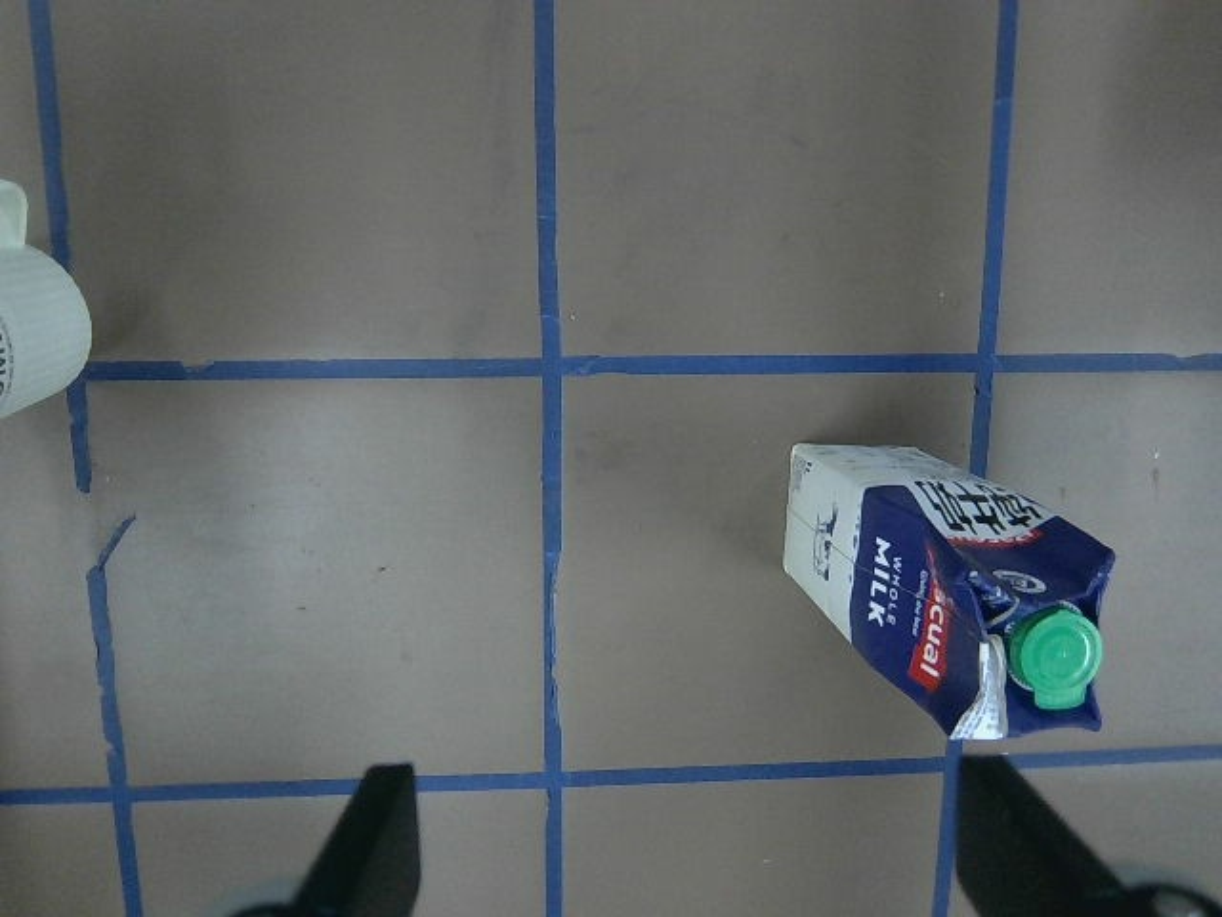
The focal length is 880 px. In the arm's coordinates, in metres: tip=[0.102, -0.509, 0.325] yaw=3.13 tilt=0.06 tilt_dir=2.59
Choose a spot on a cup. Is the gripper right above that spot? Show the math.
Cup: at (44, 316)
Where the gripper would land: (605, 489)
Error right in the image ≈ -0.249 m
Error up in the image ≈ 0.096 m
Image right, in the arm's axes = (cos(yaw), sin(yaw)) = (cos(3.13), sin(3.13)) = (-1.000, 0.012)
Image up, in the arm's axes = (-sin(yaw), cos(yaw)) = (-0.012, -1.000)
Move = error right × image right + error up × image up = -0.249 × (-1.000, 0.012) + 0.096 × (-0.012, -1.000) = (0.248, -0.099) m
Goal = tip + move = (0.102, -0.509) + (0.248, -0.099) = (0.350, -0.608) m
Length of the move = √(0.248² + (-0.099)²) = 0.267 m
Lined up (within 0.02 m)? 0.267 ≥ 0.02, so no
